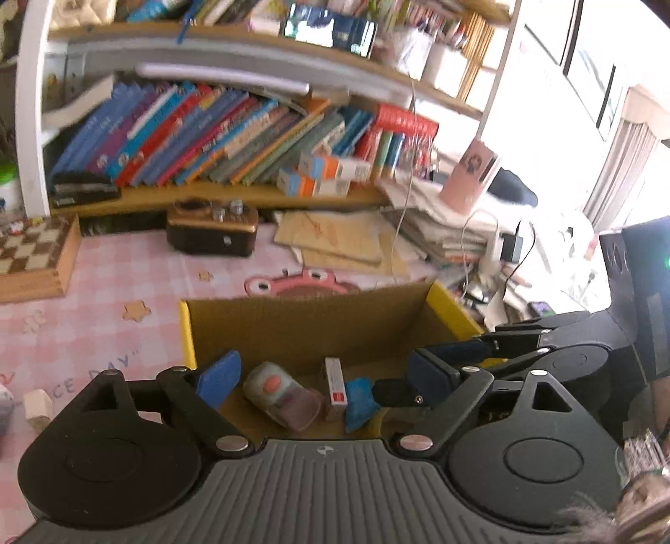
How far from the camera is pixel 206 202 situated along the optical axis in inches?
16.92

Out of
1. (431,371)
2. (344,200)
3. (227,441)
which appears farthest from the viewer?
(344,200)

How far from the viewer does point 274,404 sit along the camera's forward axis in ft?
0.77

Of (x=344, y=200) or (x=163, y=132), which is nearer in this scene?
(x=163, y=132)

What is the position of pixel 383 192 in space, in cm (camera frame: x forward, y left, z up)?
(69.1, -13.8, 19.7)

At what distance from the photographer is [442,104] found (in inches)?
26.03

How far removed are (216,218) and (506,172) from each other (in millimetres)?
1197

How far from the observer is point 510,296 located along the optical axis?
466 mm

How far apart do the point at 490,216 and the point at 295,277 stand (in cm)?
45.7

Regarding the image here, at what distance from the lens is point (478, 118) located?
64.6 cm

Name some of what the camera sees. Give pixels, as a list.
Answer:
- window (606, 104)
- curtain (619, 167)

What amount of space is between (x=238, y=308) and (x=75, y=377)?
0.20 m

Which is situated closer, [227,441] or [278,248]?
[227,441]

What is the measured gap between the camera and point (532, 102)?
108.0cm

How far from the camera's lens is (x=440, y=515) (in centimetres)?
3.9

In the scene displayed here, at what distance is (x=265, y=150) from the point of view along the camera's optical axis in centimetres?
54.4

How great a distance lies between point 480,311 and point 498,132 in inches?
42.56

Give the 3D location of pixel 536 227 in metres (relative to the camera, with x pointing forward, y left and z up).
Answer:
(1.254, -1.037, 0.247)
